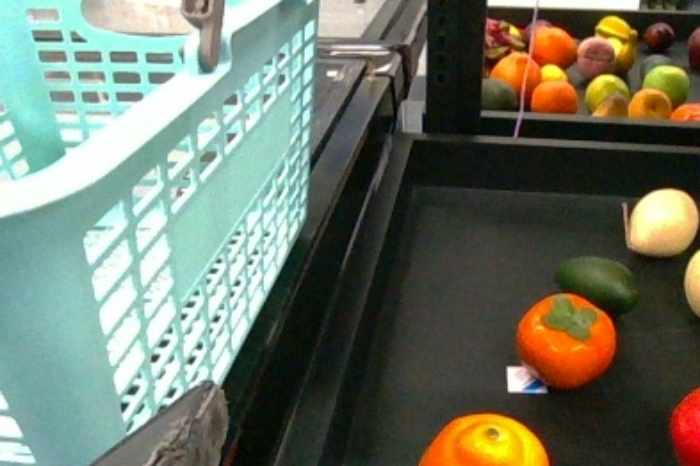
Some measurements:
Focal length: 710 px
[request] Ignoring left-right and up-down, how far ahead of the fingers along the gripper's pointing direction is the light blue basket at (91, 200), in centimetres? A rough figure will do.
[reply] 12 cm
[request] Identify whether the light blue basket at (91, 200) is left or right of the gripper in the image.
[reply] left
